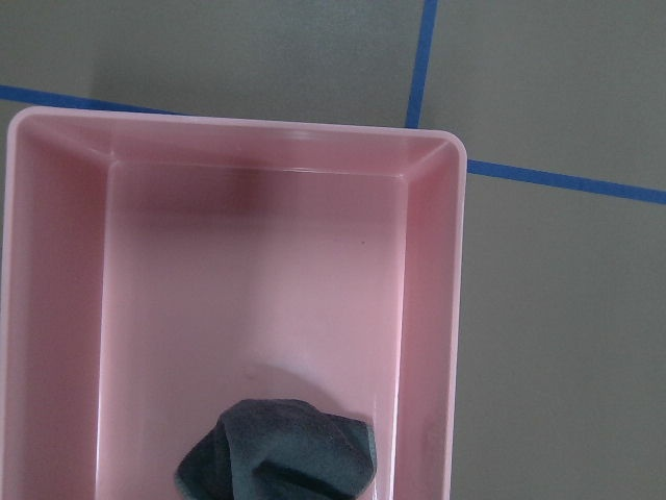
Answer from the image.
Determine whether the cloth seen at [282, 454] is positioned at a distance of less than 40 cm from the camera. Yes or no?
yes
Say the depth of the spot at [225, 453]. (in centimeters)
33.0 cm
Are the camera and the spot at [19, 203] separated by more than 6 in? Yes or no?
yes
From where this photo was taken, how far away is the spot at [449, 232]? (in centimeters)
28.3 cm
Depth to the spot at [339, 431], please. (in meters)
0.348 m
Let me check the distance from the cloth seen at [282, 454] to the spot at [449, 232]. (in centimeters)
17.8 cm
